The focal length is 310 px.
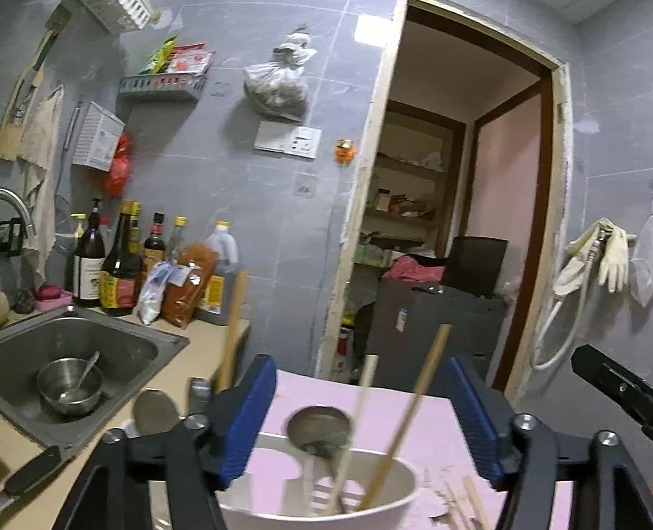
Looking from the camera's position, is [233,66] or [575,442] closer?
[575,442]

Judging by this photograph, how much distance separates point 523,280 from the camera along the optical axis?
1.003m

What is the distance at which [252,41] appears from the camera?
764 millimetres

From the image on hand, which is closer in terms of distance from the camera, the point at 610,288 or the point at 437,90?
the point at 610,288

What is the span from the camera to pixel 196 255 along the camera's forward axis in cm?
72.2

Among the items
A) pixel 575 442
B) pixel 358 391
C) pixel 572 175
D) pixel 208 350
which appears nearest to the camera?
pixel 575 442

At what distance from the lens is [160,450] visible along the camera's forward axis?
2.64 inches

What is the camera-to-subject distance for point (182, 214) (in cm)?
80.1

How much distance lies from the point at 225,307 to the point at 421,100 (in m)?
2.062

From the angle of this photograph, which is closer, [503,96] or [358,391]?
[358,391]

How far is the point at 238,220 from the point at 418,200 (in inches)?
65.73

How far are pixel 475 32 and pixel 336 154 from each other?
2.708ft

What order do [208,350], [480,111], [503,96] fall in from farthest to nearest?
1. [480,111]
2. [503,96]
3. [208,350]

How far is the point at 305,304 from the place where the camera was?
84.8 centimetres

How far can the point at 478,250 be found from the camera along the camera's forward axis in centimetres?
147.5

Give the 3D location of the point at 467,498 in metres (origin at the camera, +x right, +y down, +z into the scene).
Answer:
(0.159, 0.276, 0.260)

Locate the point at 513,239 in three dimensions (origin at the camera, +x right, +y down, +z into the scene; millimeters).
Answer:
(917, -136, 1327)

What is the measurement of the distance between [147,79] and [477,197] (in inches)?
74.60

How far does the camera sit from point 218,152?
31.24 inches

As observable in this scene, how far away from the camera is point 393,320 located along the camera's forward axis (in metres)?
1.430

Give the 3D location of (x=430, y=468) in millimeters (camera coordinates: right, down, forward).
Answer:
(128, 261, 318)

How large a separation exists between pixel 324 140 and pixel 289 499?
2.669 ft

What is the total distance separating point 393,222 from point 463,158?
2.374 ft
